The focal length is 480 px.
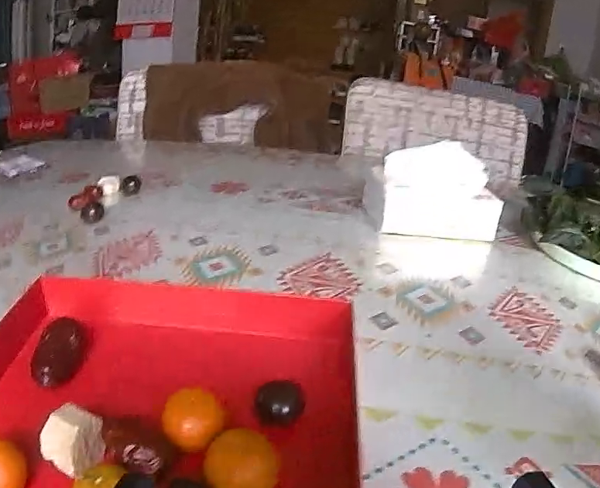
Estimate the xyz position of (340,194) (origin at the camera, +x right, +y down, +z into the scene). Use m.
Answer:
(0.051, -0.064, 0.613)

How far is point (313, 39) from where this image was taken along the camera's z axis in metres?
3.66

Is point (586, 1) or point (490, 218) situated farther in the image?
point (586, 1)

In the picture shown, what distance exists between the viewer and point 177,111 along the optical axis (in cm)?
99.1

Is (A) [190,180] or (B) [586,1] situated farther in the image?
(B) [586,1]

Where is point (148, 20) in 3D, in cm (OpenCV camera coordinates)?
(-84.6, -128.4, 237.5)

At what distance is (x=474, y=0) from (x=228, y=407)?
15.695 feet

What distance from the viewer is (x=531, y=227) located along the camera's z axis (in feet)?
1.74

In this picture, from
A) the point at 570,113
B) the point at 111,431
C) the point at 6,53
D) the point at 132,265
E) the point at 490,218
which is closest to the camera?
the point at 111,431

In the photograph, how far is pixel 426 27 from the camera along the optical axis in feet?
8.77

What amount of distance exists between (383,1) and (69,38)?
97.31 inches

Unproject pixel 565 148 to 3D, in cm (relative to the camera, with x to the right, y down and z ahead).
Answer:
(217.6, -90.4, 351.7)

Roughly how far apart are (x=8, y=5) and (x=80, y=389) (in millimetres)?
6671

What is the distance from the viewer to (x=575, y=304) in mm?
410

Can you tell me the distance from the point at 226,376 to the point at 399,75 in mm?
2611

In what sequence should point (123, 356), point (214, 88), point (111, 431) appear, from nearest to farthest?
point (111, 431), point (123, 356), point (214, 88)

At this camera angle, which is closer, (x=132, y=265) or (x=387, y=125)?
(x=132, y=265)

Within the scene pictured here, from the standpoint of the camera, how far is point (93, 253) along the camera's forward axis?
430 millimetres

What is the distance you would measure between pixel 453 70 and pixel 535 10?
2188 mm

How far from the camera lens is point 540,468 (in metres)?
0.23

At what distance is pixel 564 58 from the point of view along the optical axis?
3.98 m

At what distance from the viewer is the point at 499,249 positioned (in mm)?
507

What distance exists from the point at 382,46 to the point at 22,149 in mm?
3023
